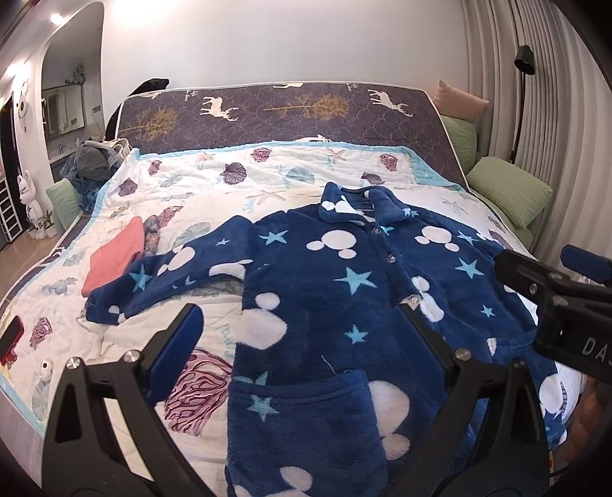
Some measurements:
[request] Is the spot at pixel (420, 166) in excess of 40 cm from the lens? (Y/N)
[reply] Y
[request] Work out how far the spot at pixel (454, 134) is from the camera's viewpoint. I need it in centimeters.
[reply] It's 106.4 cm away.
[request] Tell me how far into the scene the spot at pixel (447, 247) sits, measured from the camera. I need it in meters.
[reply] Around 0.363 m.
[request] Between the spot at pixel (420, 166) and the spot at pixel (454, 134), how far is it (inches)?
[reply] That's roughly 19.1 in.
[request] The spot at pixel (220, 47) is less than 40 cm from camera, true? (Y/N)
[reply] N
